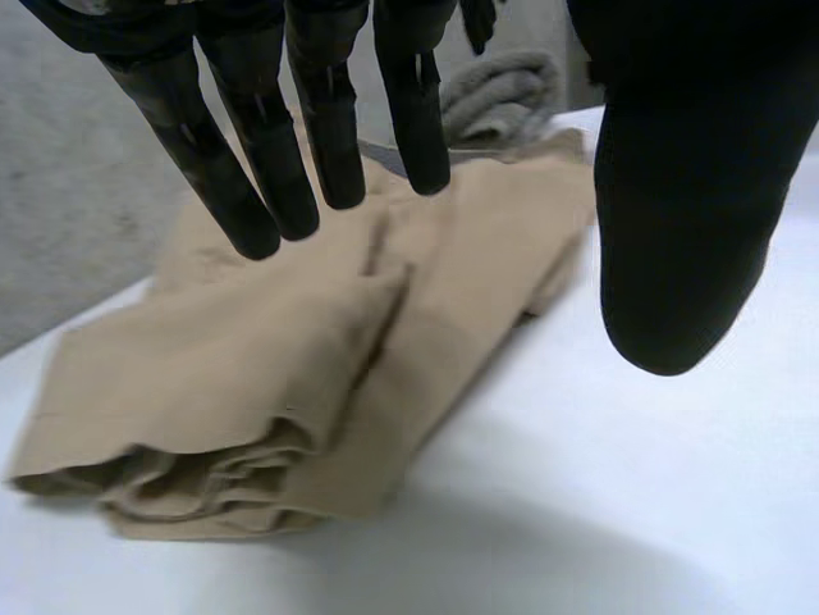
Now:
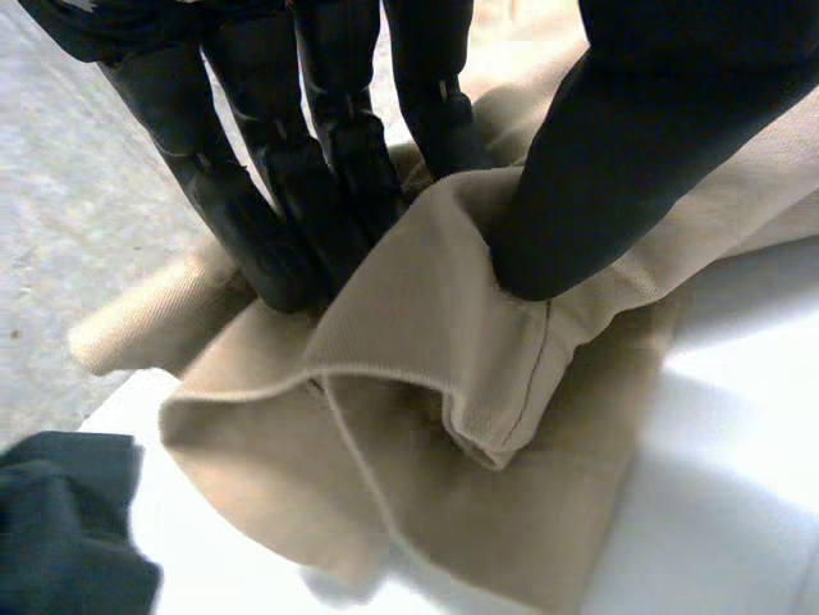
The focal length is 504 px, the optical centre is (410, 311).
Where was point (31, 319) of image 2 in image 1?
out of view
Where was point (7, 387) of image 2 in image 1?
out of view
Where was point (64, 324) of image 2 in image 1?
out of view
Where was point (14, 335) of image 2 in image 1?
out of view
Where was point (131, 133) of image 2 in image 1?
out of view
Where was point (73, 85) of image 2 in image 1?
out of view
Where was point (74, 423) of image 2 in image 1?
out of view
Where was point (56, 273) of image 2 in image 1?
out of view
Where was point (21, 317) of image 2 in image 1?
out of view
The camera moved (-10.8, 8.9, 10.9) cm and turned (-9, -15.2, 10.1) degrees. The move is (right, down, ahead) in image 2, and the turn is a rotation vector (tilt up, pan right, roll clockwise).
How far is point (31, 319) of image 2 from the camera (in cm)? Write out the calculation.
In image 1: out of view, so can't triangulate
Depth ~ 46.4 cm
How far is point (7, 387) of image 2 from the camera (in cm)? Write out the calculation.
In image 1: out of view, so can't triangulate
Depth ~ 46.2 cm
